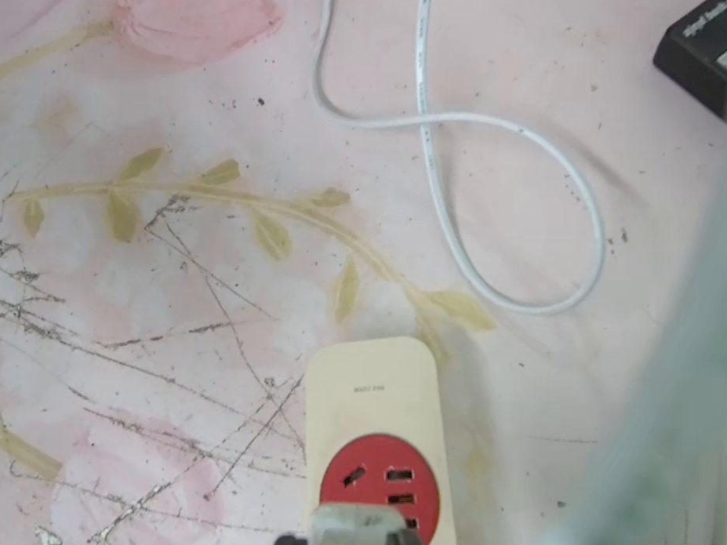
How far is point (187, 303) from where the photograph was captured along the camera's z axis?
0.231 meters

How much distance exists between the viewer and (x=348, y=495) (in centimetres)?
16.8

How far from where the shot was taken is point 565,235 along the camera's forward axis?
0.220 m

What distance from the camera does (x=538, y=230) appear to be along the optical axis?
0.730 feet

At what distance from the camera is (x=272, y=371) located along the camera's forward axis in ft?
0.708

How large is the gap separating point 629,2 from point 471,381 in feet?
0.620

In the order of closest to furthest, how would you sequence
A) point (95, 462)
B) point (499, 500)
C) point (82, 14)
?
point (499, 500) < point (95, 462) < point (82, 14)

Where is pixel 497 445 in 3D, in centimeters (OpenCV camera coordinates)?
(4.8, 5.8, 19.6)

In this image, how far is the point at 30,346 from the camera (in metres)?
0.234

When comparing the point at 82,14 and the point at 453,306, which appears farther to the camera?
the point at 82,14

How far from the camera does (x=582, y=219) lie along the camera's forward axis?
22.2 centimetres

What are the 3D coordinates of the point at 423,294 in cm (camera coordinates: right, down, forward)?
(2.4, 0.8, 21.9)

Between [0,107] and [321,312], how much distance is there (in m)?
0.228

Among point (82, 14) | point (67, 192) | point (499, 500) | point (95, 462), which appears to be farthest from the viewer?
point (82, 14)

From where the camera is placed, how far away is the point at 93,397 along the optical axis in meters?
0.221

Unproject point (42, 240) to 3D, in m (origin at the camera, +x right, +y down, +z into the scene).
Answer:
(-0.159, -0.015, 0.254)

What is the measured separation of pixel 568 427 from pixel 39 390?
218 millimetres

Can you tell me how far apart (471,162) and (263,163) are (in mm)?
98

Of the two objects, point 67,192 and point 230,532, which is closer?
point 230,532

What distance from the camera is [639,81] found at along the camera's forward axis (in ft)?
0.791

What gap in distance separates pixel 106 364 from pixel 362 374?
120mm

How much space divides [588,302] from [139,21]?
0.278 meters
